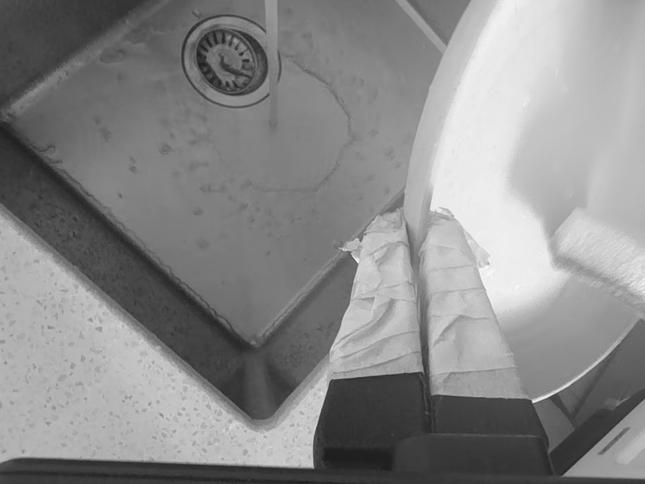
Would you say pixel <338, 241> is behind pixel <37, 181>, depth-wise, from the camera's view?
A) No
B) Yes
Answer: B
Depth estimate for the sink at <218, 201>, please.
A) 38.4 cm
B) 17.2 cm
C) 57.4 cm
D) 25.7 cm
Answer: C
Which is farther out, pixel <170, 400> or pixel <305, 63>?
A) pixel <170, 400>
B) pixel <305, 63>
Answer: B
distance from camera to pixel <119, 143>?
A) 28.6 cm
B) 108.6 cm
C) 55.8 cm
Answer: C
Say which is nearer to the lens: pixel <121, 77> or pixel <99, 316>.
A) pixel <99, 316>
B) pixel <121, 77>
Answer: A
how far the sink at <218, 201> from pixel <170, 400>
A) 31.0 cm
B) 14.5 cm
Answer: A
